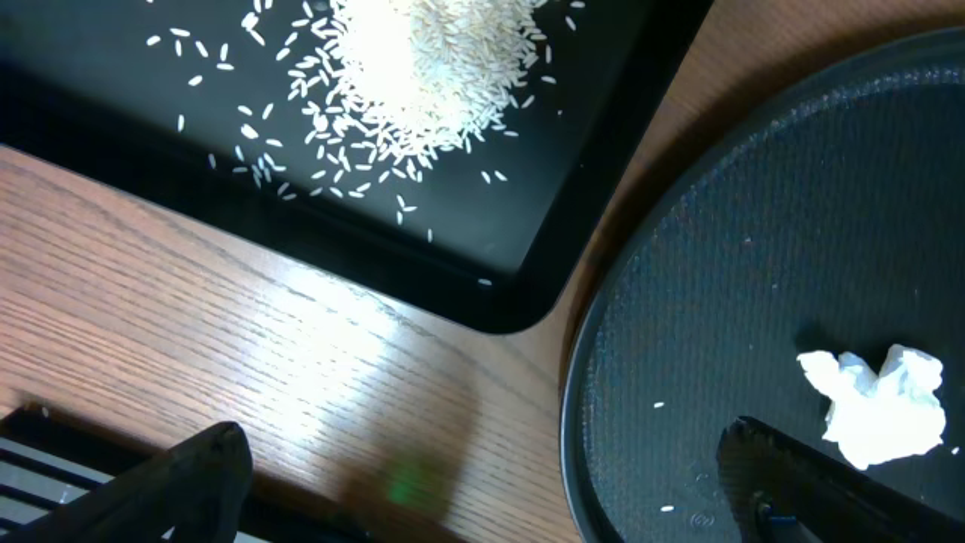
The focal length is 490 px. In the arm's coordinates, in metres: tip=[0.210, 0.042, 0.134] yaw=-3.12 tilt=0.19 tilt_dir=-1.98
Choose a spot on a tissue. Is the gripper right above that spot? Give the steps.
Tissue: pixel (885, 414)
Going straight down, the gripper lands at: (459, 259)
Gap right in the image ≈ 0.216 m
Gap up in the image ≈ -0.078 m
Image right, in the arm's axes = (cos(yaw), sin(yaw)) = (cos(-3.12), sin(-3.12)) = (-1.000, -0.022)
Image up, in the arm's axes = (-sin(yaw), cos(yaw)) = (0.022, -1.000)
Move = gap right × image right + gap up × image up = 0.216 × (-1.000, -0.022) + (-0.078) × (0.022, -1.000) = (-0.218, 0.073) m
Goal = tip + move = (0.210, 0.042) + (-0.218, 0.073) = (-0.008, 0.115) m
Length of the move = √((-0.218)² + 0.073²) = 0.230 m
Lined up (within 0.02 m)? 0.230 ≥ 0.02, so no
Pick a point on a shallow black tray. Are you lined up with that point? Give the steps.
Shallow black tray: pixel (95, 89)
Going straight down, the gripper lands at: (459, 259)
Gap right in the image ≈ -0.150 m
Gap up in the image ≈ 0.075 m
Image right, in the arm's axes = (cos(yaw), sin(yaw)) = (cos(-3.12), sin(-3.12)) = (-1.000, -0.022)
Image up, in the arm's axes = (-sin(yaw), cos(yaw)) = (0.022, -1.000)
Move = gap right × image right + gap up × image up = -0.150 × (-1.000, -0.022) + 0.075 × (0.022, -1.000) = (0.152, -0.072) m
Goal = tip + move = (0.210, 0.042) + (0.152, -0.072) = (0.362, -0.030) m
Length of the move = √(0.152² + (-0.072)²) = 0.168 m
Lined up (within 0.02 m)? 0.168 ≥ 0.02, so no
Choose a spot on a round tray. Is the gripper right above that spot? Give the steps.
Round tray: pixel (792, 255)
Going straight down, the gripper lands at: (459, 259)
Gap right in the image ≈ 0.166 m
Gap up in the image ≈ 0.000 m
Image right, in the arm's axes = (cos(yaw), sin(yaw)) = (cos(-3.12), sin(-3.12)) = (-1.000, -0.022)
Image up, in the arm's axes = (-sin(yaw), cos(yaw)) = (0.022, -1.000)
Move = gap right × image right + gap up × image up = 0.166 × (-1.000, -0.022) + 0.000 × (0.022, -1.000) = (-0.166, -0.004) m
Goal = tip + move = (0.210, 0.042) + (-0.166, -0.004) = (0.044, 0.038) m
Length of the move = √((-0.166)² + (-0.004)²) = 0.166 m
Lined up (within 0.02 m)? 0.166 ≥ 0.02, so no
